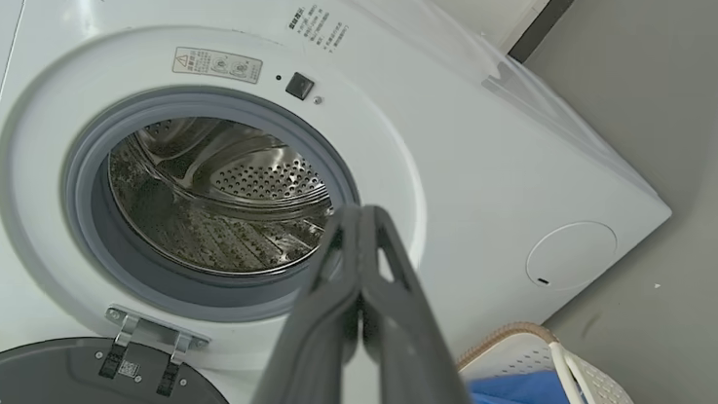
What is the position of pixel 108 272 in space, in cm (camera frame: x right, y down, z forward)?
(-31.9, 8.9, 60.7)

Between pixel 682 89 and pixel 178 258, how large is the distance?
2.484ft

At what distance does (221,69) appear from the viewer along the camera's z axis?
1.504 feet

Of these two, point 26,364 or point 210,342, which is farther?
point 210,342

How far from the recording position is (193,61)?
1.483 feet

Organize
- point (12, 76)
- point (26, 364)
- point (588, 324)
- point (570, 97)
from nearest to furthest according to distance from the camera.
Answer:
point (12, 76) → point (26, 364) → point (588, 324) → point (570, 97)

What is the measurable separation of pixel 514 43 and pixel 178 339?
88.7cm

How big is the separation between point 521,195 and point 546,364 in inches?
8.45

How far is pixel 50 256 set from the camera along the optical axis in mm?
583

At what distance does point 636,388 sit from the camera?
1.820ft

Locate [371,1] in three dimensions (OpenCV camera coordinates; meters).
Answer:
(0.012, -0.196, 0.466)

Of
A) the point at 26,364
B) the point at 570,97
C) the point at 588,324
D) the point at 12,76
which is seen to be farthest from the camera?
the point at 570,97

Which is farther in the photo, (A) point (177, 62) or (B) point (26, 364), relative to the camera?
(B) point (26, 364)

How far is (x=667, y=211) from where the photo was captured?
57.6cm

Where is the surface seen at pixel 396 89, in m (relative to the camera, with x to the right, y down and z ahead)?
(0.034, -0.108, 0.457)

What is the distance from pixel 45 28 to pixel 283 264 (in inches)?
16.84

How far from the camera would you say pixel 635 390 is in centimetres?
55.6

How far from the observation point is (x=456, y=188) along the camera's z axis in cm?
52.7

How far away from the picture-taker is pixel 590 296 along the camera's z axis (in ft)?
2.17

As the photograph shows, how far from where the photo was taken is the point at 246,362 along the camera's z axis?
70.1 centimetres

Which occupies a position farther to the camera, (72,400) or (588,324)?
(588,324)

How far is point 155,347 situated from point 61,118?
1.099 feet

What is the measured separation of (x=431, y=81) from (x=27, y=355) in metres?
0.56
